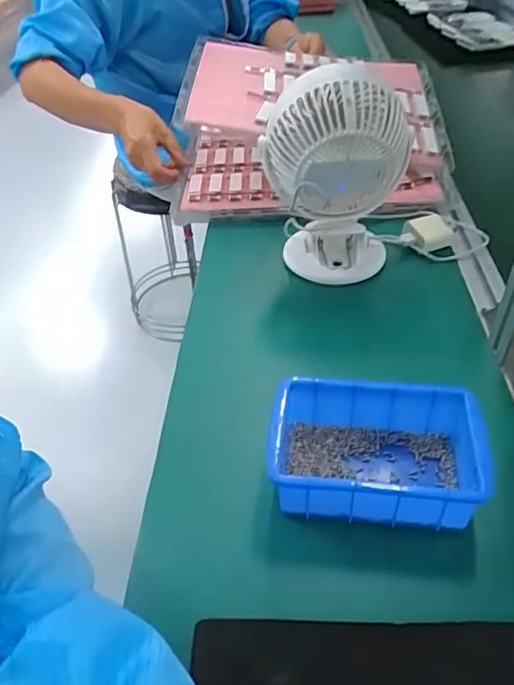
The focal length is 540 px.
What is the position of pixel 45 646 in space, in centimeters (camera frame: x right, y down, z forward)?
(-9.3, 13.3, 23.7)

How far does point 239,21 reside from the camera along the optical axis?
1.106 metres

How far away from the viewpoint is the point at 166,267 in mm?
1933

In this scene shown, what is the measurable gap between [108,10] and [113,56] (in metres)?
0.102

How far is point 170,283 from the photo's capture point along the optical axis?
6.505ft

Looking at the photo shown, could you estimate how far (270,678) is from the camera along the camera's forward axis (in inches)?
12.15

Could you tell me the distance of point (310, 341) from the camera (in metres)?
0.611

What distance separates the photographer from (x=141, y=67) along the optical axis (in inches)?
42.15

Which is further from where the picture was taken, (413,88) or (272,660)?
(413,88)

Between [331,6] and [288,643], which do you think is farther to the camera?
[331,6]

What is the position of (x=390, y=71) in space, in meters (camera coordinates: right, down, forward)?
(0.205, -0.415, 0.826)

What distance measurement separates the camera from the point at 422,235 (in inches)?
24.29

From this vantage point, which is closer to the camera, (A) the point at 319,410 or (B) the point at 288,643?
(B) the point at 288,643

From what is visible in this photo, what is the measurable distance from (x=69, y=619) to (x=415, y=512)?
0.225m

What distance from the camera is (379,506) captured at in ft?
1.194

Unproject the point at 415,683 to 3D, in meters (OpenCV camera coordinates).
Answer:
(0.088, 0.188, 0.297)

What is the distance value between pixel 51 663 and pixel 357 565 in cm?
21.5

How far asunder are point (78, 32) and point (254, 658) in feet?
3.214

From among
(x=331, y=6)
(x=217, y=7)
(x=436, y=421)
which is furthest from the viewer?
(x=331, y=6)

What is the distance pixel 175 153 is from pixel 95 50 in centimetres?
33.8

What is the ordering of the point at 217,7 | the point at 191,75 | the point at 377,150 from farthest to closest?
1. the point at 217,7
2. the point at 191,75
3. the point at 377,150

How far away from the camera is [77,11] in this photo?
924 mm

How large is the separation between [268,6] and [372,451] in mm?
1006
